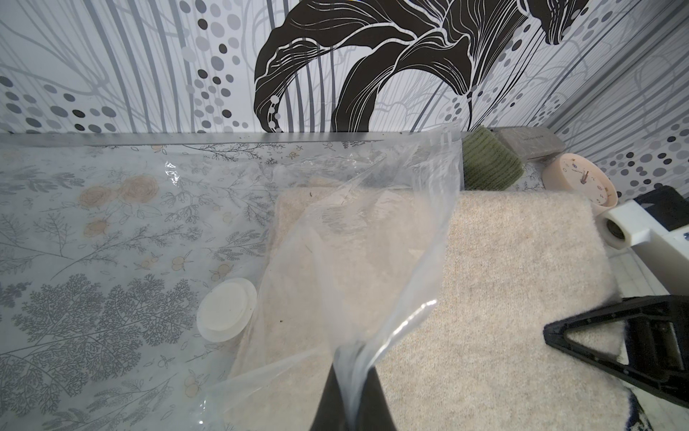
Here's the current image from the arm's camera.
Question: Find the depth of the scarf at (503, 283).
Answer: 0.210 m.

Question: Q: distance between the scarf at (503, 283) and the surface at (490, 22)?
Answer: They're about 0.361 m apart.

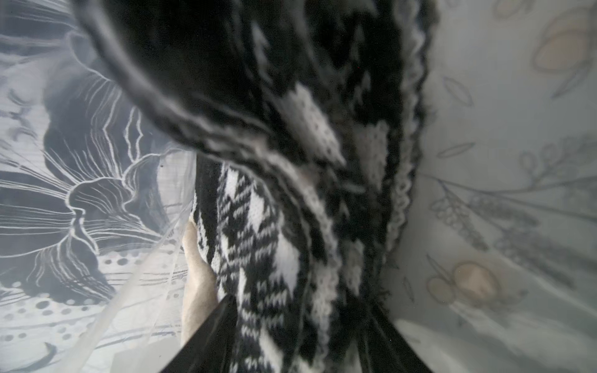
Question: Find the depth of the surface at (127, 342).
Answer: 0.461 m.

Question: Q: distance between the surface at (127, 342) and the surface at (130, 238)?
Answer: They're about 0.227 m apart.

